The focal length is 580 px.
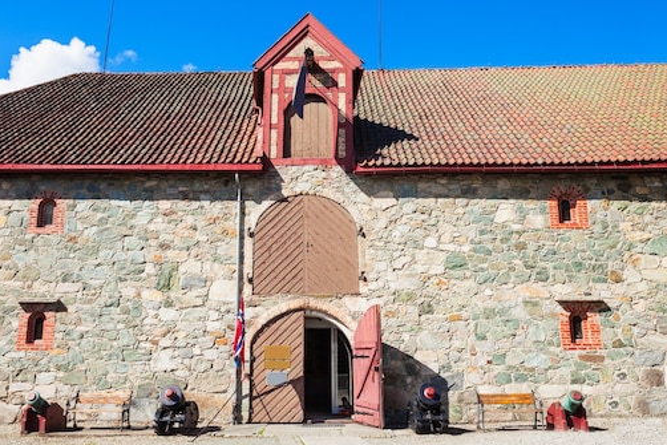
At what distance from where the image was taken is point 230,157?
37.8 ft

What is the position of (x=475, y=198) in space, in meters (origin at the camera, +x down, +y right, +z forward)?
(-0.47, 2.78, 11.57)

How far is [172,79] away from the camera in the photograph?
1642 centimetres

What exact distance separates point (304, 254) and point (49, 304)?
16.3ft

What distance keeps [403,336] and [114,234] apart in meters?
5.92

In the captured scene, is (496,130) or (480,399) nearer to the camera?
(480,399)

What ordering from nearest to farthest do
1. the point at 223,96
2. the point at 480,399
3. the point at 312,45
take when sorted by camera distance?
the point at 480,399, the point at 312,45, the point at 223,96

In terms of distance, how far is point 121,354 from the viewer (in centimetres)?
1063

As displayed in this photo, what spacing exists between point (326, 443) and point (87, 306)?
17.7ft

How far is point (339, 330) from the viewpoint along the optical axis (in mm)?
11538

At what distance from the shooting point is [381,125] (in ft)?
43.3

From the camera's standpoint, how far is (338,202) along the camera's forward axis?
11496mm

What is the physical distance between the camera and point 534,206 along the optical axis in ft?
37.9

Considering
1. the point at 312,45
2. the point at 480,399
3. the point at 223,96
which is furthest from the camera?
the point at 223,96

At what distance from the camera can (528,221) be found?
1148cm

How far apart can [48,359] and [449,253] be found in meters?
7.85

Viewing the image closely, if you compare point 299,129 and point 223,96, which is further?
point 223,96

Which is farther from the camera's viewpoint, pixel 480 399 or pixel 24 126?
pixel 24 126

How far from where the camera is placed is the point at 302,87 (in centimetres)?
1152

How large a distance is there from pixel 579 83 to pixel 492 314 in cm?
784

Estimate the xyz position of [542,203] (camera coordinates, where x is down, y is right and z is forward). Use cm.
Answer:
(-36, 409, 1158)

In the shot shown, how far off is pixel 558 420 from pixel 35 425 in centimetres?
884

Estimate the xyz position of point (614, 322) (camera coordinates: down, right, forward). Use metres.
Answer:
(1.86, 5.22, 11.01)
